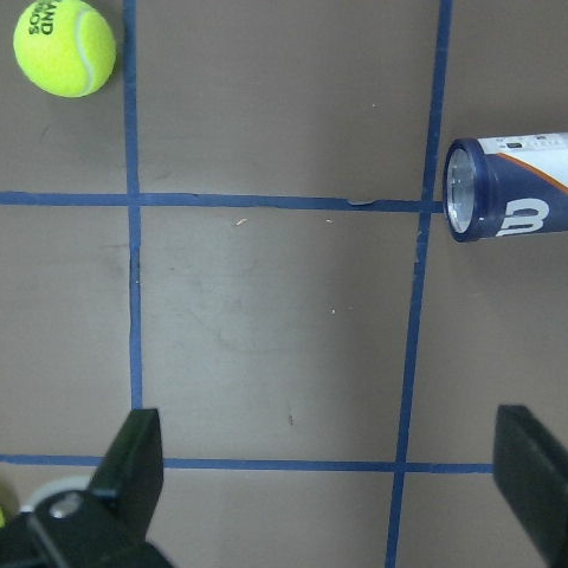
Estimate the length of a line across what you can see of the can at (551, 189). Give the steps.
Actual size ≈ 6.7 cm
Endpoints: (548, 134), (554, 231)
Size in the image = √((554 − 548)² + (231 − 134)²) = 97 px
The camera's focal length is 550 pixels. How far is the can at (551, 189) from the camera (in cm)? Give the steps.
Distance = focal length × actual size / size in the image = 550 × 6.7 / 97 = 38.0 cm
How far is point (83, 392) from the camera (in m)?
0.483
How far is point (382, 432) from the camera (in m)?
0.496
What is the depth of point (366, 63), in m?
0.425
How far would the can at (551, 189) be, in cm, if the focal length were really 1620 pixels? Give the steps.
Distance = focal length × actual size / size in the image = 1620 × 6.7 / 97 = 111.9 cm
